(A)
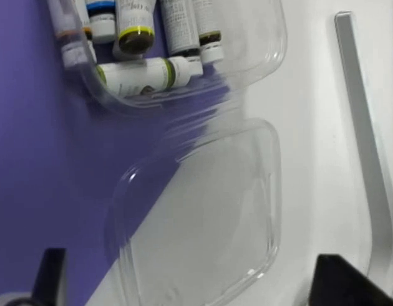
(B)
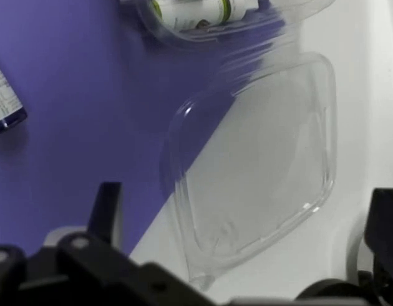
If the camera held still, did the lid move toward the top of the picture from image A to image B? Yes.
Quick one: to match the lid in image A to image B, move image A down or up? Up.
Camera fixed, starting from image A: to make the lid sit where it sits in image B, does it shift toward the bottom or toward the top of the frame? Toward the top.
